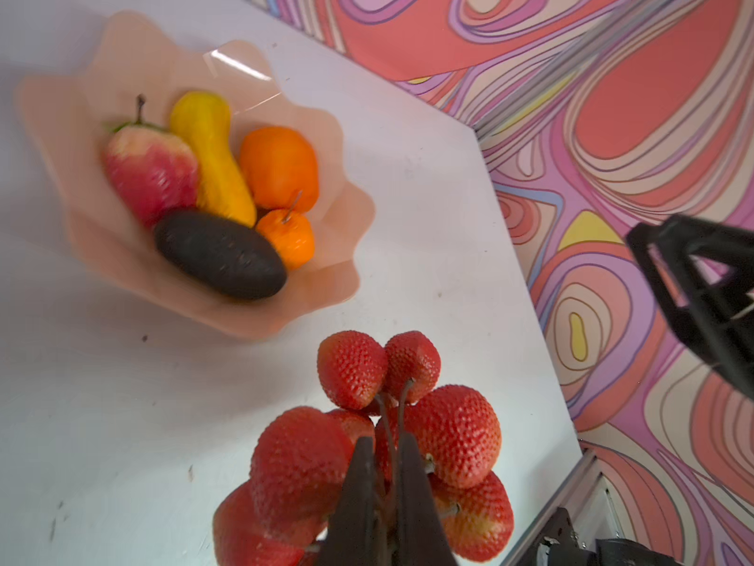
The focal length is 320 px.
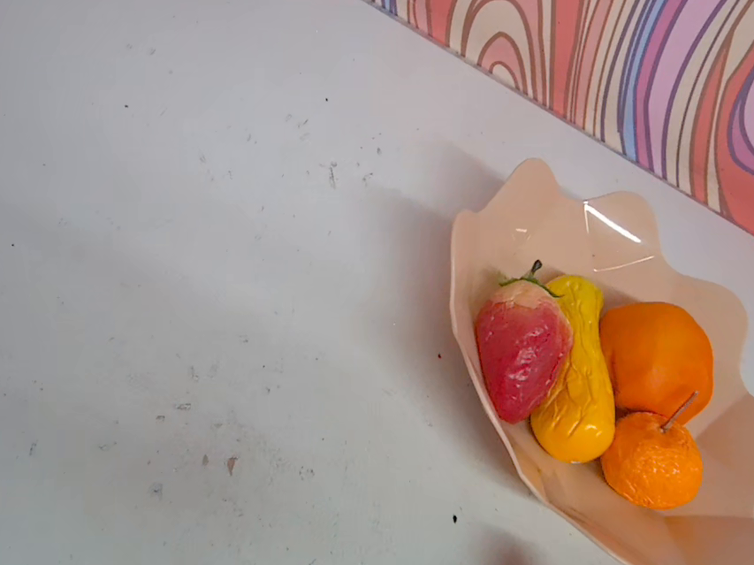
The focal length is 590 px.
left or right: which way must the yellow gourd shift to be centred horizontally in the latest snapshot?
left
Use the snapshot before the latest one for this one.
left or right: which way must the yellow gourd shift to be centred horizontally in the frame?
right
